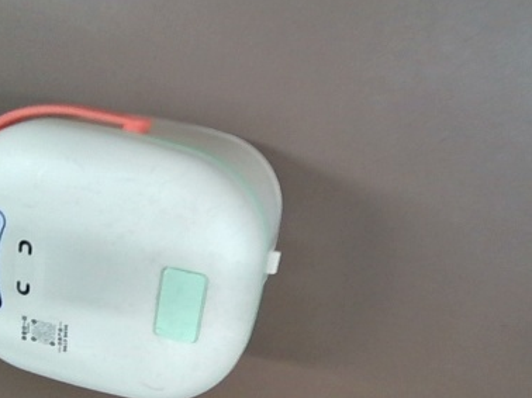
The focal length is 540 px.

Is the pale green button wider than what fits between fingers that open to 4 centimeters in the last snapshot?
No
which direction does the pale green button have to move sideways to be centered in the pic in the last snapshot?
right
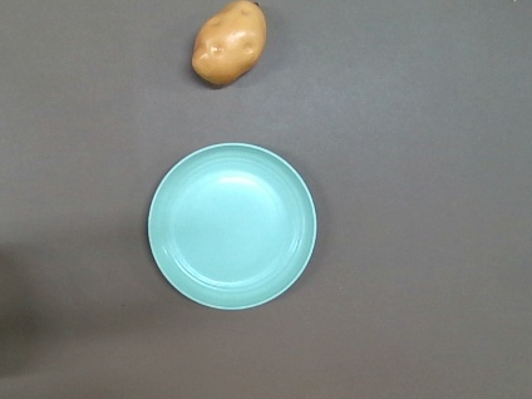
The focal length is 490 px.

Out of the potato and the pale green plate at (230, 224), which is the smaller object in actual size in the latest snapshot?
potato
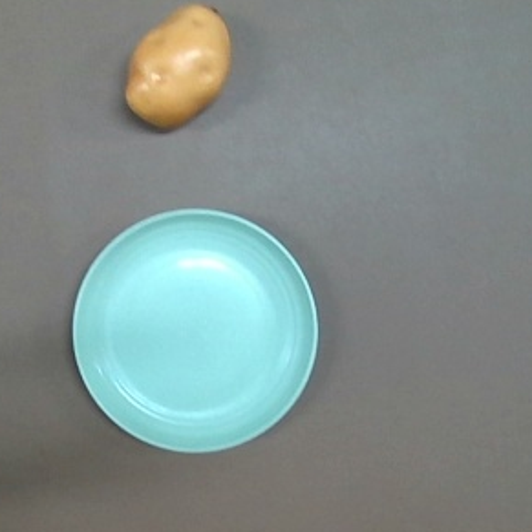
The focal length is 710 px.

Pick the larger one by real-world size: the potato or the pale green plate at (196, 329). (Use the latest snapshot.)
pale green plate
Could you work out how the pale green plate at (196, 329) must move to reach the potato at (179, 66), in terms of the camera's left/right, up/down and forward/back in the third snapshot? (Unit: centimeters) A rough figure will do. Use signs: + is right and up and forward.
[-1, +19, -8]
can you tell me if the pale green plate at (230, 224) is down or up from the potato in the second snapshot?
down
